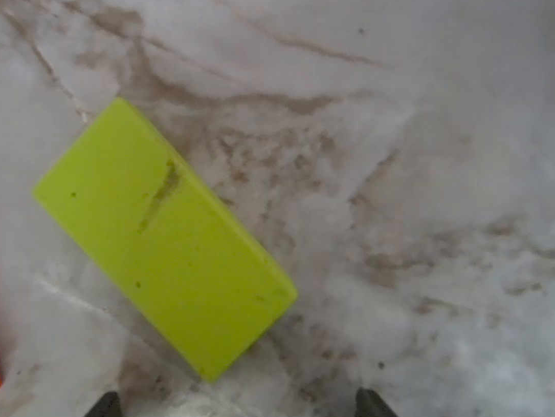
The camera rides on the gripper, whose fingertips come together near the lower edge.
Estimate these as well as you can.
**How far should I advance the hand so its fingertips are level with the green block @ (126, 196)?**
9 mm

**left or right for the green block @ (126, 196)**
Left

